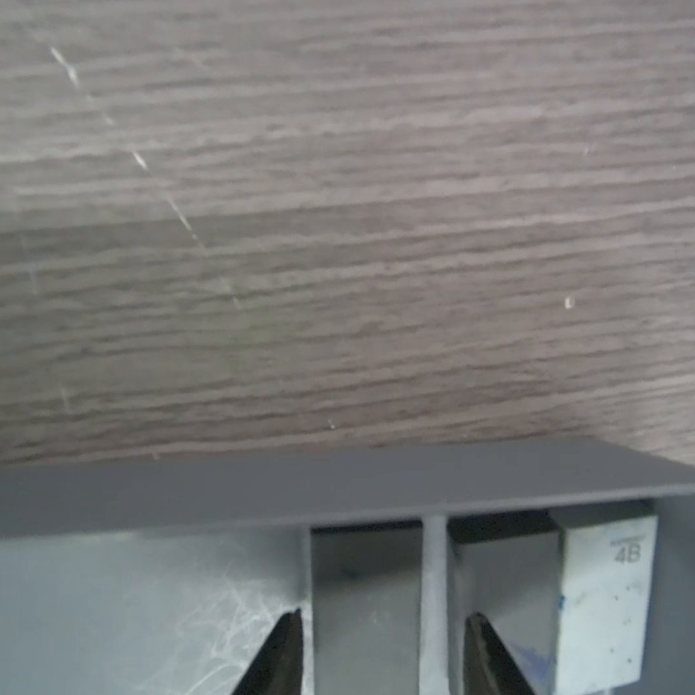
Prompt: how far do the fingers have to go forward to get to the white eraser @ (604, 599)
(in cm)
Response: 1.0 cm.

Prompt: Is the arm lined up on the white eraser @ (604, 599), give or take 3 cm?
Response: nope

